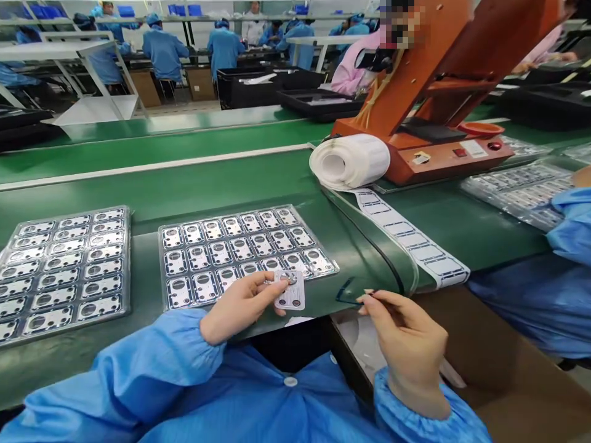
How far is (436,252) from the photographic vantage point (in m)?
0.495

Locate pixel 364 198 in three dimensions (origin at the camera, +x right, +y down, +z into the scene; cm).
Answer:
(16.6, -7.7, 56.0)

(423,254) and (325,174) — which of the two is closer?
(423,254)

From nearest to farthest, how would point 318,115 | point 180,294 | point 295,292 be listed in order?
point 295,292 < point 180,294 < point 318,115

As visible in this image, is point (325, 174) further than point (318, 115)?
No

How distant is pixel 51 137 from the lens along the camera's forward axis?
0.571 meters

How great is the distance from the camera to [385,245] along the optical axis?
18.75 inches

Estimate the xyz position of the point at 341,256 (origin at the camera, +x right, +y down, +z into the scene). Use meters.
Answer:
(0.086, 0.095, 0.430)

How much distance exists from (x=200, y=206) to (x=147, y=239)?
17.6cm

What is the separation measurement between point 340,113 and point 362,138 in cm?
71.1

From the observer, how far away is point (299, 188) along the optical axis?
61.4 cm

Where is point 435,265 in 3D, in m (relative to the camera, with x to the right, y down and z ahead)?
(0.263, 0.116, 0.465)

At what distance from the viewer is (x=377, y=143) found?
523 millimetres

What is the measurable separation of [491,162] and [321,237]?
25.10 inches

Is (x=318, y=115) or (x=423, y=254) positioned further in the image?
(x=318, y=115)

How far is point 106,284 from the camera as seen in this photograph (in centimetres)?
27.3

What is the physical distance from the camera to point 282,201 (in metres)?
0.530

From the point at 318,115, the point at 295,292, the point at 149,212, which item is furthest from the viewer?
the point at 318,115

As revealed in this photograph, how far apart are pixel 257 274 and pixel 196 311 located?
4.05 inches

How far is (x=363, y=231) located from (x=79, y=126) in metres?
2.420

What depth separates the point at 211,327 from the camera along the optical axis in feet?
0.652

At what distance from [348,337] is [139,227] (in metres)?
0.618

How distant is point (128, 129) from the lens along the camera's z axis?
3.741ft
